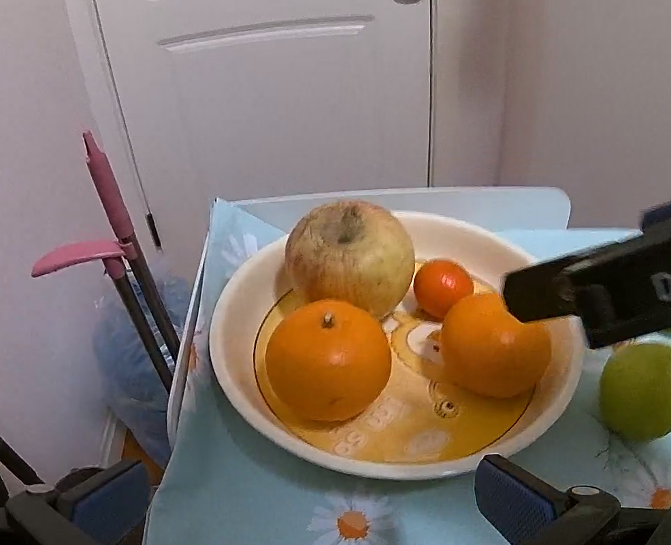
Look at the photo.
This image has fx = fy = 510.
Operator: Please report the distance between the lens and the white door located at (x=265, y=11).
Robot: About 102.9cm.
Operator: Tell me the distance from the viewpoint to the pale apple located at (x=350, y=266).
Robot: About 26.1cm.
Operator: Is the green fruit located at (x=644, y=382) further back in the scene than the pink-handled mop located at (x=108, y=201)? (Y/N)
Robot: N.
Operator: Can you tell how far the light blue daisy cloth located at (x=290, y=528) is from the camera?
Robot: About 20.6cm.
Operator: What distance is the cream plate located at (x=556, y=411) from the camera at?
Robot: About 20.8cm.
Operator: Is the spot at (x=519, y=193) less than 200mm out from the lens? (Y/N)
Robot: N.
